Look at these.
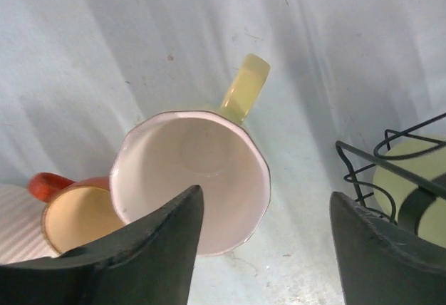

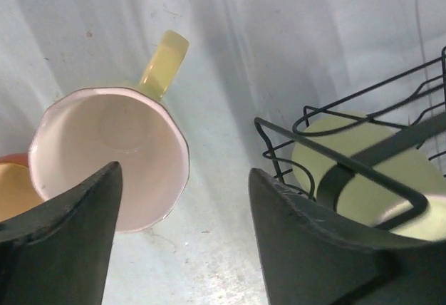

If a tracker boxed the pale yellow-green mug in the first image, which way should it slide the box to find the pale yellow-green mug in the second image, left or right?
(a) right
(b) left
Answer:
(b)
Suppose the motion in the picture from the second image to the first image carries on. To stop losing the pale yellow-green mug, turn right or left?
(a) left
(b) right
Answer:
(b)
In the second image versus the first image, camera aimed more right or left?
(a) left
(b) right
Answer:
(b)
